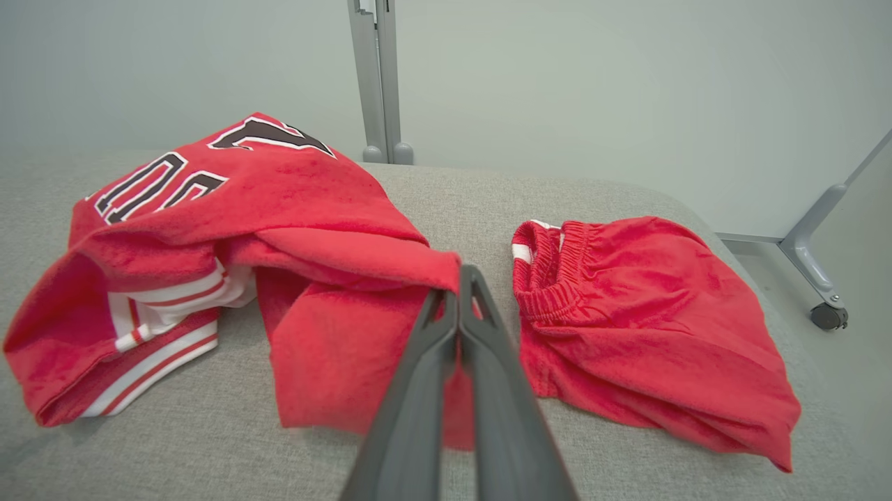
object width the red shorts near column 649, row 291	5.9in.
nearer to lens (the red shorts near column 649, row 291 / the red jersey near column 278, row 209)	The red jersey.
